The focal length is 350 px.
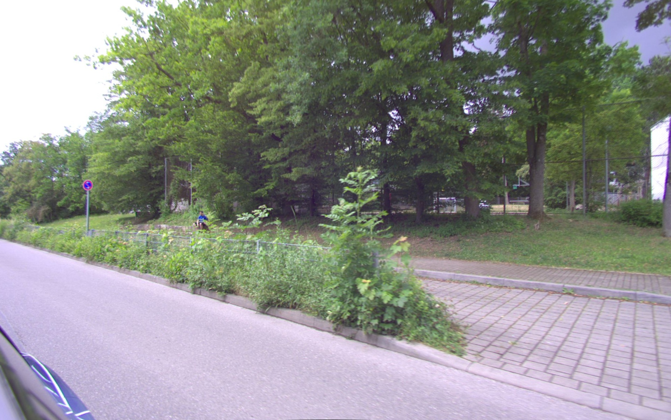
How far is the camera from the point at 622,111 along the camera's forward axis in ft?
58.6

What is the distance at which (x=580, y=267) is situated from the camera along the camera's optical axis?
25.7ft

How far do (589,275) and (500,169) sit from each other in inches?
252

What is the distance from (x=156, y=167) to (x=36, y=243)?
1393 centimetres

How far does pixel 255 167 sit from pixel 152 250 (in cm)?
964

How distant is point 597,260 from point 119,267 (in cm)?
1217

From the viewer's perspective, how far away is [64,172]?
55081mm

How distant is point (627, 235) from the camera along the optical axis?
1085 centimetres

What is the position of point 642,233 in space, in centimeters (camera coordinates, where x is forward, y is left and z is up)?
(1114, -996, -76)

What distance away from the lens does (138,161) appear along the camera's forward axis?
27211 mm

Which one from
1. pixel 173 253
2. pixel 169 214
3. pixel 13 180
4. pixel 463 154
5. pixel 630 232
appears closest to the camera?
pixel 173 253

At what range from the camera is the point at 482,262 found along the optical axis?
898 cm

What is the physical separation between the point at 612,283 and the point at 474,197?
6.88 meters

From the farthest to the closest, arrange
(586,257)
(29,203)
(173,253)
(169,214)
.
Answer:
(29,203) → (169,214) → (586,257) → (173,253)

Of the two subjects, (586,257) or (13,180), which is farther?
(13,180)

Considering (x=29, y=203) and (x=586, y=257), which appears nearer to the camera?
(x=586, y=257)

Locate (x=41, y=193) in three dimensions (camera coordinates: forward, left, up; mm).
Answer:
(53049, 44010, 2283)

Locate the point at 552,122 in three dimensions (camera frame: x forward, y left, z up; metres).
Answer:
(12.76, -8.11, 3.07)

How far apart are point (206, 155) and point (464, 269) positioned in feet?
43.7

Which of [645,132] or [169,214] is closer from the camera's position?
[645,132]

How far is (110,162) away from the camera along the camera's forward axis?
2566 centimetres

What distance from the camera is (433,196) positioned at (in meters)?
13.9

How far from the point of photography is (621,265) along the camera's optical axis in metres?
7.79
